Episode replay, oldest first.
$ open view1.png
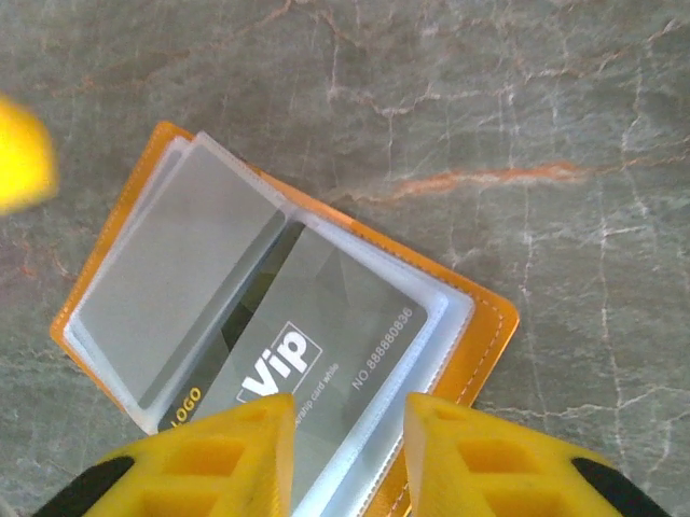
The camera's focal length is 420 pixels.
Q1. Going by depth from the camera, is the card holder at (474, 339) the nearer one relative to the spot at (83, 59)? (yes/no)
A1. Yes

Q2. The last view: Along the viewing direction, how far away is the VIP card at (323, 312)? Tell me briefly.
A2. Around 128 mm.

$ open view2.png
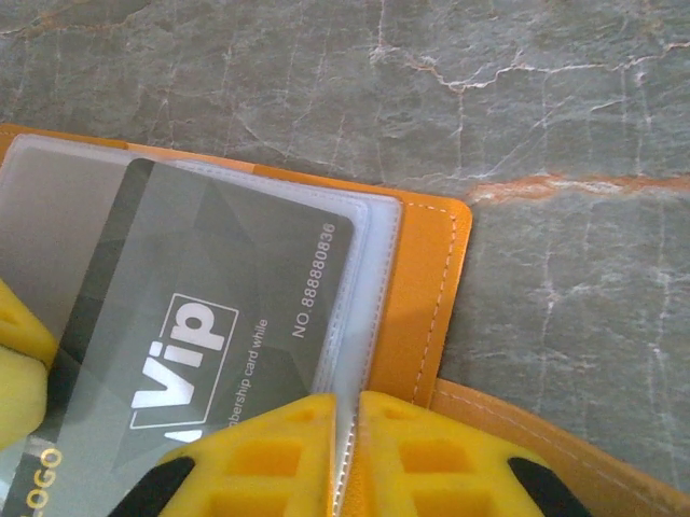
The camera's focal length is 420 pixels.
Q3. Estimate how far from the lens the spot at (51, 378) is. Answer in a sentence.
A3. Its depth is about 94 mm.

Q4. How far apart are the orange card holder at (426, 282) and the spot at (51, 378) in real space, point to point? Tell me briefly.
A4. Best guess: 87 mm.

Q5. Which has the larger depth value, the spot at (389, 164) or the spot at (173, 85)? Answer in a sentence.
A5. The farther one is the spot at (173, 85).

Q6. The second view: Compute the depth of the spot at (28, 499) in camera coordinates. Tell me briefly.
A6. About 91 mm from the camera.

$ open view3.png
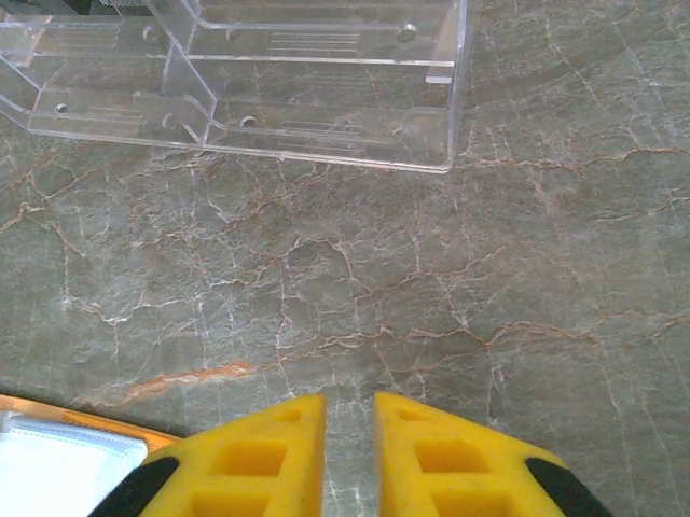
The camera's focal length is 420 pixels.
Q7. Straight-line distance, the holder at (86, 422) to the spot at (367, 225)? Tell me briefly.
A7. 128 mm

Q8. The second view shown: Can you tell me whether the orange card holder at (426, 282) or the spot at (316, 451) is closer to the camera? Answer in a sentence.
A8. The spot at (316, 451) is nearer the lens.

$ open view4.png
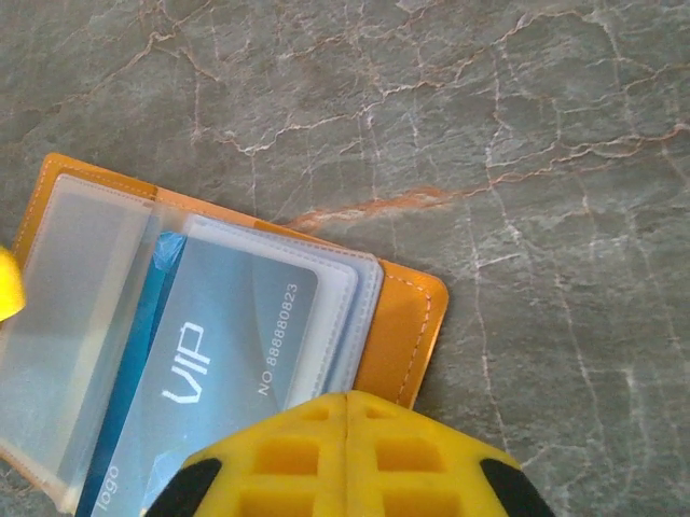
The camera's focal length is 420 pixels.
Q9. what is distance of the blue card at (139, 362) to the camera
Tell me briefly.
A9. Estimated at 117 mm.

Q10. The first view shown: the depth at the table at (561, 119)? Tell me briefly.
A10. Roughly 122 mm from the viewpoint.

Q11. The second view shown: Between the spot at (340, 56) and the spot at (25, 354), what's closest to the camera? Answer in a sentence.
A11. It looks like the spot at (25, 354) is nearer.

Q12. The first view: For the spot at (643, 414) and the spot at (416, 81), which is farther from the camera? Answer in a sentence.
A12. That's the spot at (416, 81).

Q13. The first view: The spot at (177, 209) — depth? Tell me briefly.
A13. Depth: 161 mm.

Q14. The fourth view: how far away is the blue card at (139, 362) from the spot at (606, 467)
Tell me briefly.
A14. roughly 114 mm

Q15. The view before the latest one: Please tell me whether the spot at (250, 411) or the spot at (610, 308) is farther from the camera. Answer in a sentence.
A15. The spot at (250, 411) lies farther out.

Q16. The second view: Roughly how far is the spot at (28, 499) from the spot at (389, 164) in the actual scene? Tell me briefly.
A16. Estimated: 112 mm.

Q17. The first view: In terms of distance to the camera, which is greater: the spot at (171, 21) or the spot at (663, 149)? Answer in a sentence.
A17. It would be the spot at (171, 21).

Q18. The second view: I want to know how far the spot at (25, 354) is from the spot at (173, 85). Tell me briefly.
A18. Estimated: 96 mm.

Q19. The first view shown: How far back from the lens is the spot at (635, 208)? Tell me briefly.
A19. Close to 110 mm.

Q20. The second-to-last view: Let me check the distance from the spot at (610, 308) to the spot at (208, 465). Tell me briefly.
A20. Close to 118 mm.

